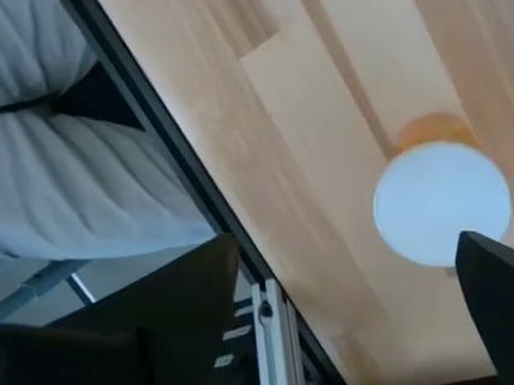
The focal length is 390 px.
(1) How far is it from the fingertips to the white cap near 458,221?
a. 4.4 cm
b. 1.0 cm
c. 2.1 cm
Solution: a. 4.4 cm
